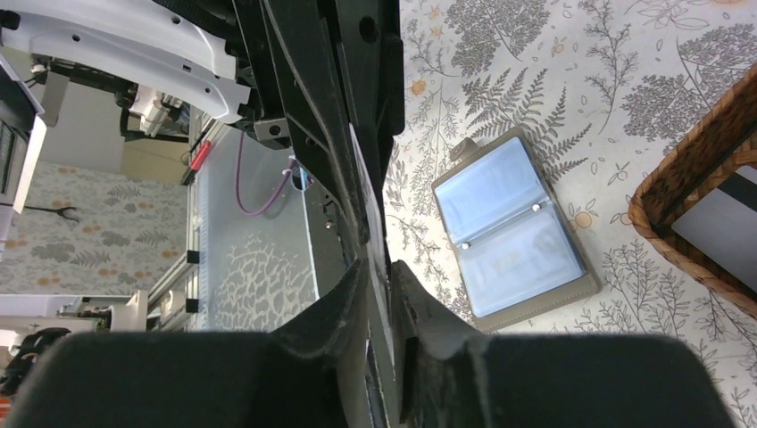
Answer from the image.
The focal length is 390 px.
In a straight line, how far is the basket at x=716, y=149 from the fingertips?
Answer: About 21.6 centimeters
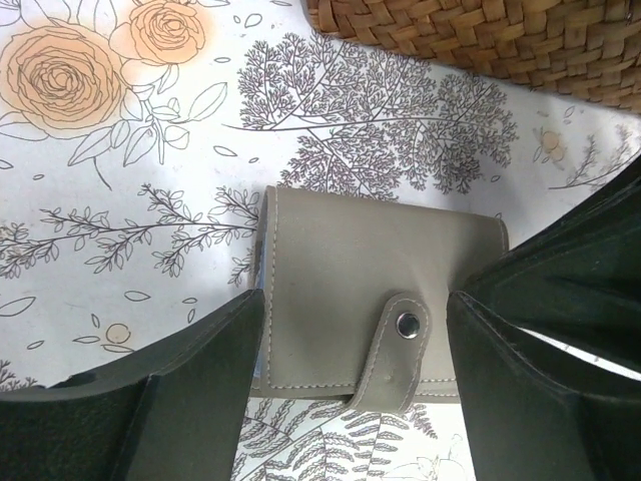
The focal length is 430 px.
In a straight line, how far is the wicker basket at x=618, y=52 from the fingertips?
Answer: About 15.0 centimeters
